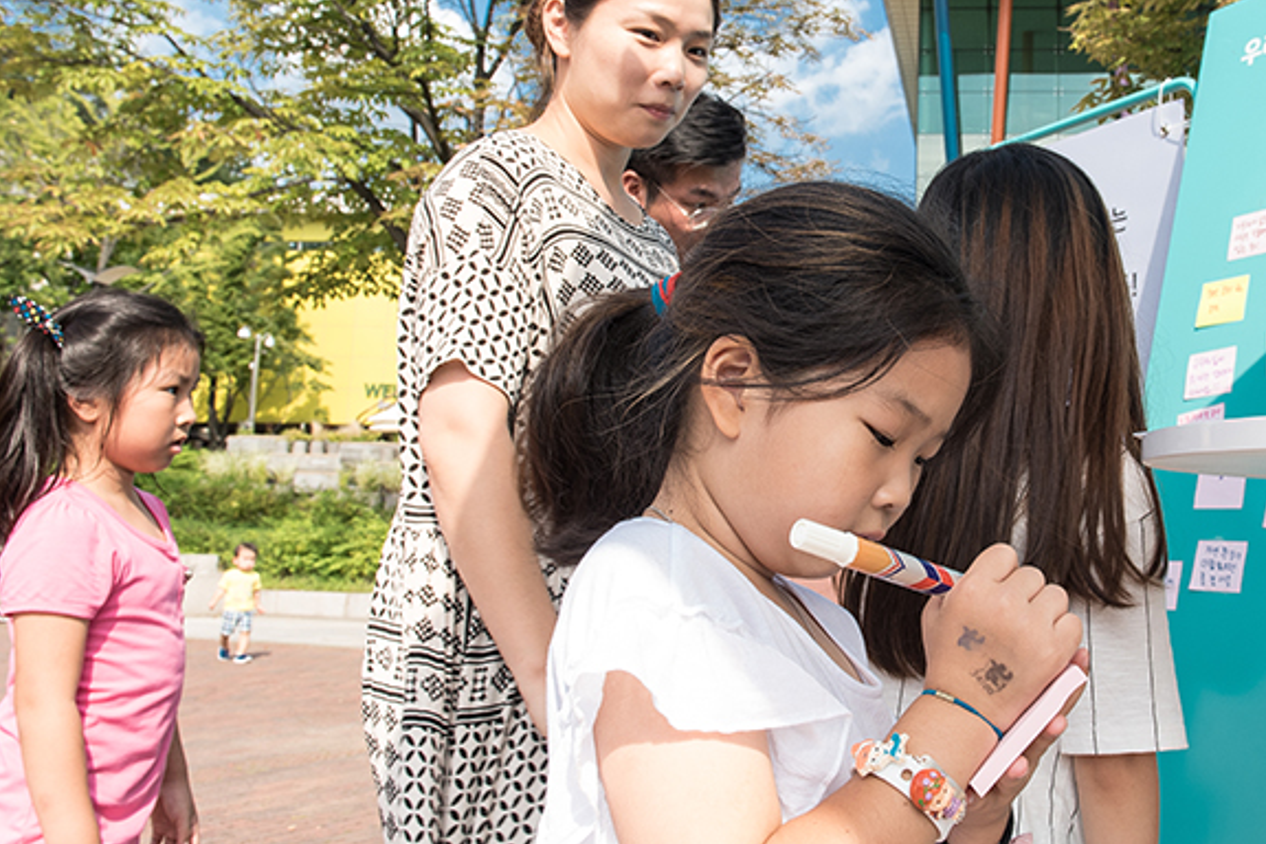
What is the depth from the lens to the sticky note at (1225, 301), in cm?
326.8
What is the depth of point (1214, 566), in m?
3.07
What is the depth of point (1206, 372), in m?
3.26
